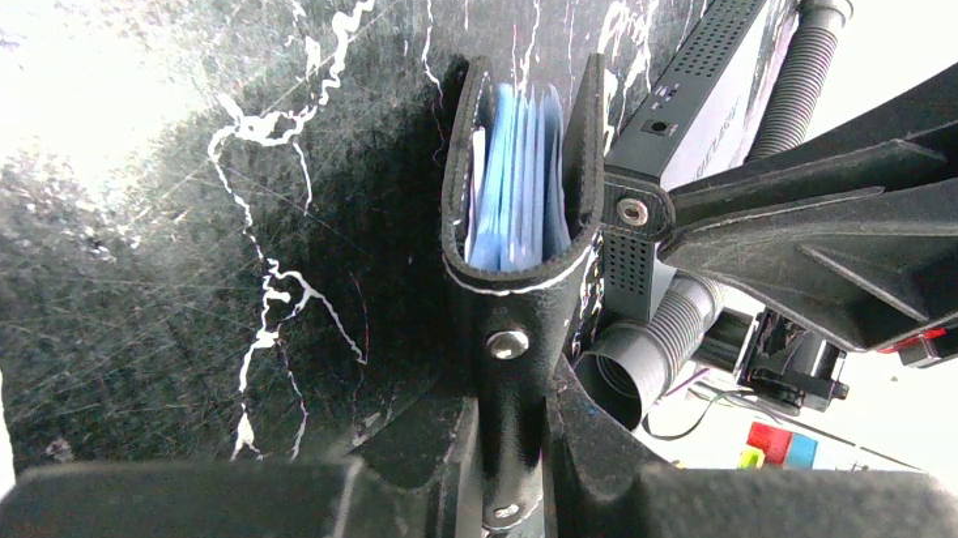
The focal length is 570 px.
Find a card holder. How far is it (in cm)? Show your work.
Pixel: (510, 306)
Edge pixels: (452, 288), (580, 293)
Apparent span = √((580 − 452)² + (293 − 288)²) = 128 px
True span ≈ 2.1 cm
Depth = focal length × true span ÷ apparent span = 570 × 2.1 ÷ 128 = 9.4 cm
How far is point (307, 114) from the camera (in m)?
0.097
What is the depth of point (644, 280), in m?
0.269
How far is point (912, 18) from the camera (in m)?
0.578
